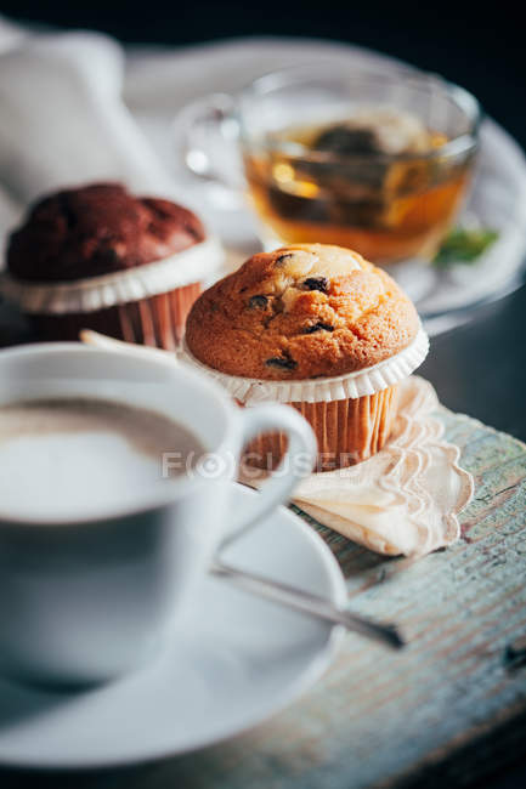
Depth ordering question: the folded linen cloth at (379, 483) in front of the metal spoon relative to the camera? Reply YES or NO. NO
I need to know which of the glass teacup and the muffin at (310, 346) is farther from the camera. the glass teacup
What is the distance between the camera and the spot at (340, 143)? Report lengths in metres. ~0.636 m
